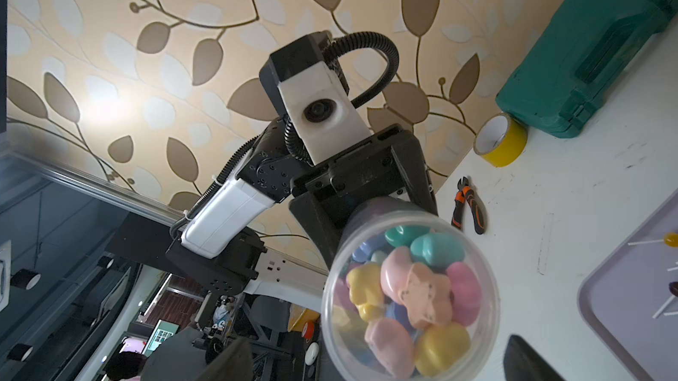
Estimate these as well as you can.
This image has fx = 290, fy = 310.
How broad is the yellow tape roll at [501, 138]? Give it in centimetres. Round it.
Approximately 10 centimetres.
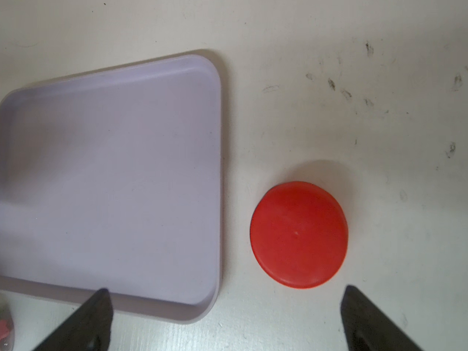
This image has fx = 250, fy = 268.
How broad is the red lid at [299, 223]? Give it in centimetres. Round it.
Approximately 6 centimetres.
